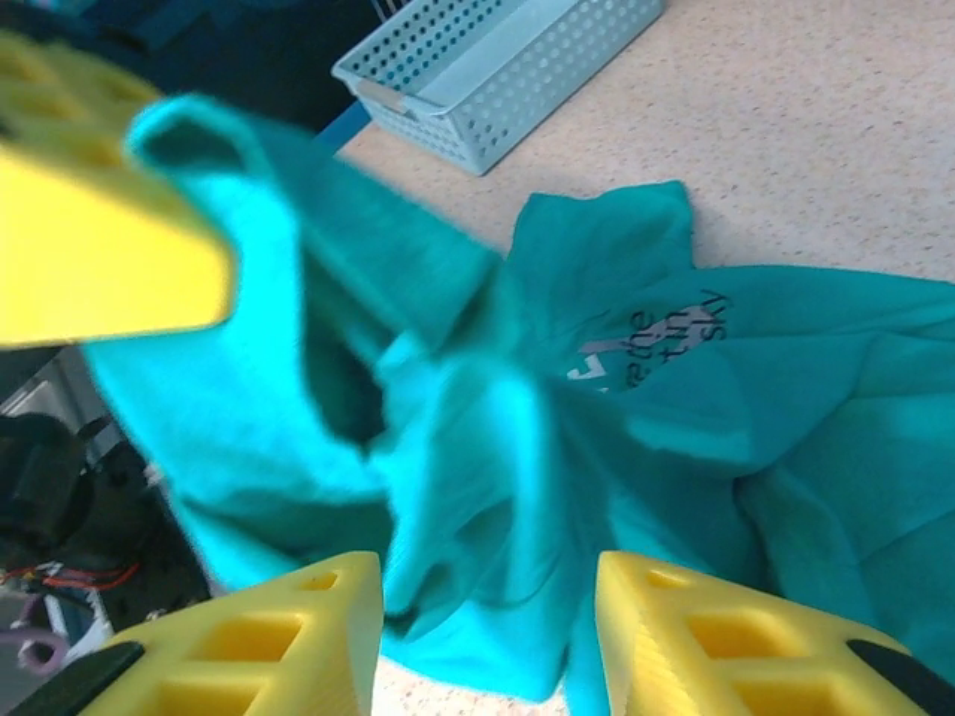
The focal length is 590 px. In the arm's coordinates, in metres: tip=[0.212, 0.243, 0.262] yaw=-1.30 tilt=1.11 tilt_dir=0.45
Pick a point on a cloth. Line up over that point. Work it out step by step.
Cloth: pixel (488, 421)
Where the gripper would land: (658, 713)
Error right in the image ≈ 0.001 m
Error up in the image ≈ 0.028 m
Image right, in the arm's axes = (cos(yaw), sin(yaw)) = (cos(-1.30), sin(-1.30)) = (0.267, -0.964)
Image up, in the arm's axes = (-sin(yaw), cos(yaw)) = (0.964, 0.267)
Move = error right × image right + error up × image up = 0.001 × (0.267, -0.964) + 0.028 × (0.964, 0.267) = (0.027, 0.007) m
Goal = tip + move = (0.212, 0.243) + (0.027, 0.007) = (0.239, 0.250) m
Length of the move = √(0.027² + 0.007²) = 0.028 m
Already lined up (within 0.02 m)? 0.028 ≥ 0.02, so no
